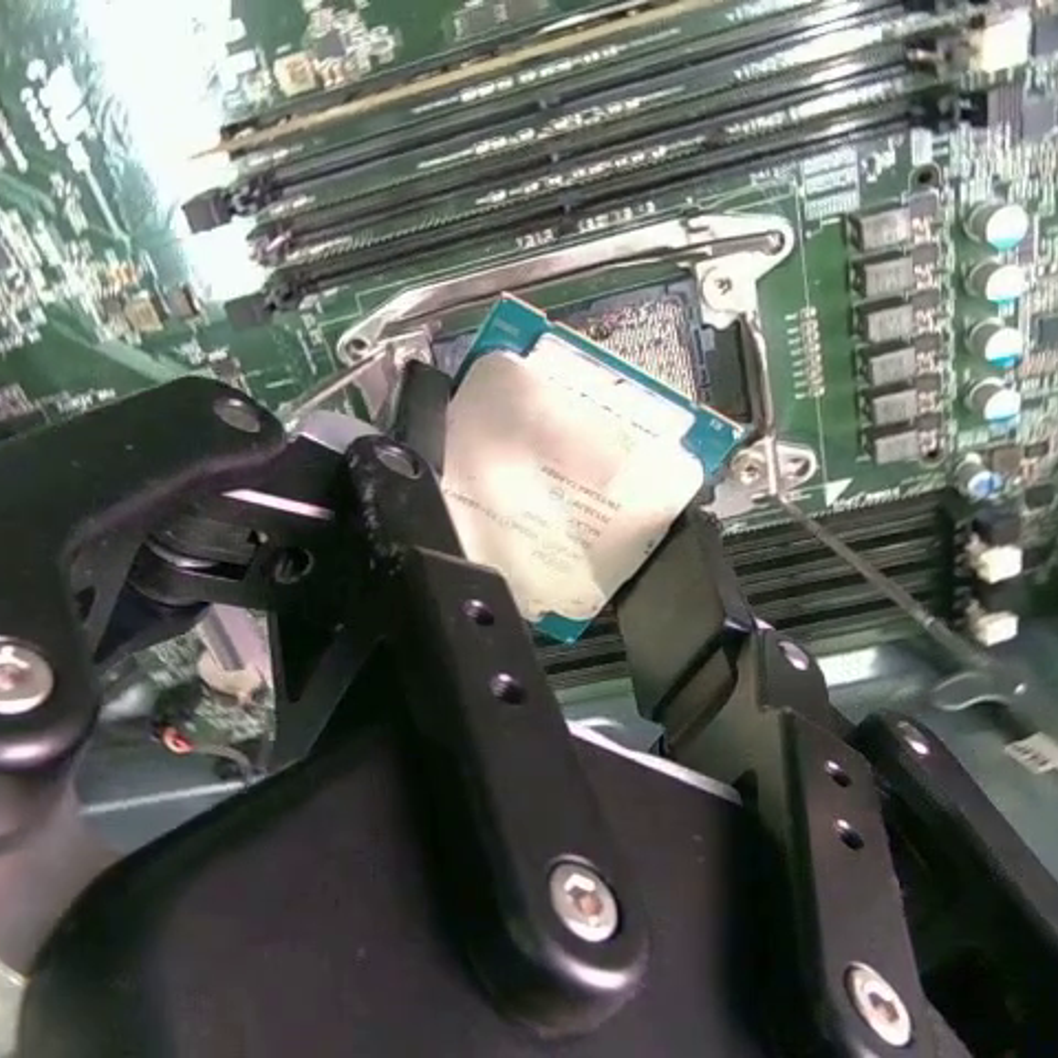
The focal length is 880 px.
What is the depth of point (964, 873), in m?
0.099
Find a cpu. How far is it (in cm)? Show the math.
Pixel: (571, 497)
Edges: (460, 366), (658, 545)
Size in the image = sqrt((658 - 460)**2 + (545 - 366)**2) = 267 px
Physical size ~ 4.6 cm
Depth = focal length * physical size / size in the image = 880 * 4.6 / 267 = 15.2 cm
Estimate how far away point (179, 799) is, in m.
0.274
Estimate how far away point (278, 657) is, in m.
0.112
